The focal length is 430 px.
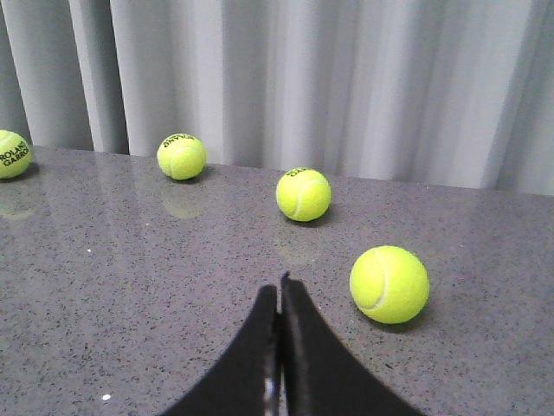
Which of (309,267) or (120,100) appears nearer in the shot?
(309,267)

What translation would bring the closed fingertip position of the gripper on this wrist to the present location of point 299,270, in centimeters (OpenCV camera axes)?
(2.3, 4.4, 32.9)

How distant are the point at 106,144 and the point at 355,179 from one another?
416 mm

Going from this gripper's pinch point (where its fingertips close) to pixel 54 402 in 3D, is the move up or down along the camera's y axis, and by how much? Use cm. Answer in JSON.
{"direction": "down", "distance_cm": 11.1}

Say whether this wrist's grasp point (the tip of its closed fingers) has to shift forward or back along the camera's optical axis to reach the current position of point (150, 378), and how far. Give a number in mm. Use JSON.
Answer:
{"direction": "forward", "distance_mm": 205}

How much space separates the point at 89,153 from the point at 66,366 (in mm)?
455

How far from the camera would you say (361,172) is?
68.4 centimetres

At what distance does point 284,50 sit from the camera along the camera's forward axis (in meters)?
0.617

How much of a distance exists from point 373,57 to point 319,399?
0.604 metres

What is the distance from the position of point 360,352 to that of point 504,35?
1.489ft

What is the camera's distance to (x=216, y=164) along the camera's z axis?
694mm

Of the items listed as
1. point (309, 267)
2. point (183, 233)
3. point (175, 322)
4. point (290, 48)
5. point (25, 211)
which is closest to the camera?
point (175, 322)

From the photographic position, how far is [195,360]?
0.337 metres

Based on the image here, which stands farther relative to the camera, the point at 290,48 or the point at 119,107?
the point at 119,107

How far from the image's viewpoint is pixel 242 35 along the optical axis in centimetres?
60.9

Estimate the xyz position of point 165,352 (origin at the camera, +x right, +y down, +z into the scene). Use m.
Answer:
(-0.087, 0.124, 0.344)

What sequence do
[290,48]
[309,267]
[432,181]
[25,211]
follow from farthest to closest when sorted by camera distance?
[432,181] > [290,48] > [25,211] > [309,267]

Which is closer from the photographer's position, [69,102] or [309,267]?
[309,267]

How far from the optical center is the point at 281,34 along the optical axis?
0.610 metres

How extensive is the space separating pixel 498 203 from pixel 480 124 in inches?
4.50

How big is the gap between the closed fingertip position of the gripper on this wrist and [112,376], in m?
0.261

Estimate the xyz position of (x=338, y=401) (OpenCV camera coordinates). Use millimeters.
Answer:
(10, 30, 64)

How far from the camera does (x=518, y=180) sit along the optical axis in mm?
663

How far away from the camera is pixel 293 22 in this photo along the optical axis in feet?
1.933

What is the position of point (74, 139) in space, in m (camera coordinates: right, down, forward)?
(-0.349, -0.103, 0.749)

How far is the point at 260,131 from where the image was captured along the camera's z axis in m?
0.696

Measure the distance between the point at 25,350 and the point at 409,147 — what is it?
1.816ft
